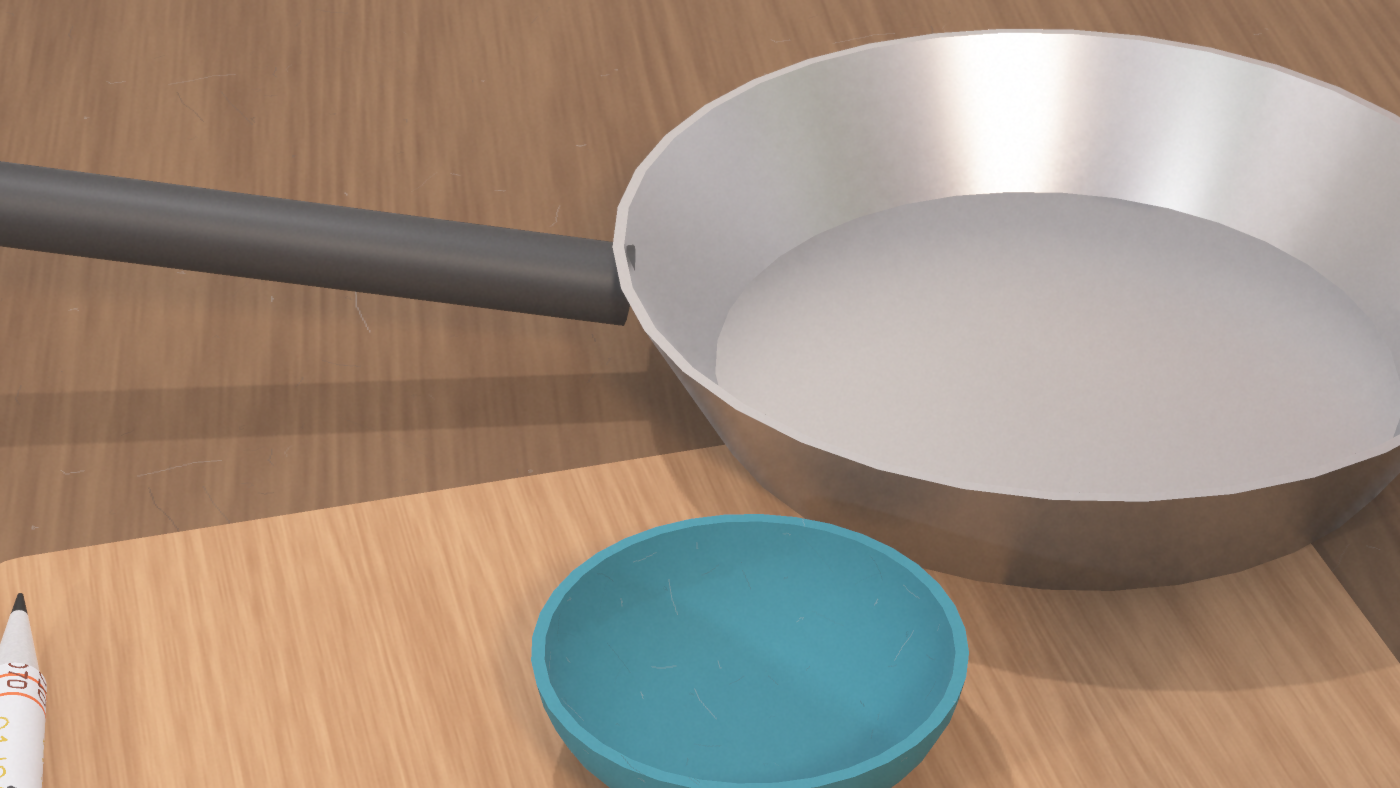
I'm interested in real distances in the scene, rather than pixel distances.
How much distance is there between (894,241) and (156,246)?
22.1 centimetres

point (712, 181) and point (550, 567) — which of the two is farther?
point (712, 181)

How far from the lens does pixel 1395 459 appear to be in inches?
26.42

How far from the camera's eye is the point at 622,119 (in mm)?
890

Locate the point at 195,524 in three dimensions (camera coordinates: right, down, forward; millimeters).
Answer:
(-129, 33, 713)

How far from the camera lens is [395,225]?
72.6 centimetres

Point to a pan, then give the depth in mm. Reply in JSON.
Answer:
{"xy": [945, 293], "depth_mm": 792}

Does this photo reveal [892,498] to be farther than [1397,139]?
No

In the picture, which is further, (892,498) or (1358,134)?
(1358,134)

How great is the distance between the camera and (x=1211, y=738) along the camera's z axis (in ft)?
2.101

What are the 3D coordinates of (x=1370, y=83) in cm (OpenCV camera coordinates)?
(21.8, -10.1, 90.7)

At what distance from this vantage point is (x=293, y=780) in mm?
631

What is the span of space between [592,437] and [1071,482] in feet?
0.419

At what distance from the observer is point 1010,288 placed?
79.4cm

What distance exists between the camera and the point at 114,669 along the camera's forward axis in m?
0.664

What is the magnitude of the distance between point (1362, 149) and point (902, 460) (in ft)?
0.580

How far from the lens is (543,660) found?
0.616 meters

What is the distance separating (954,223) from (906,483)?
0.615 ft
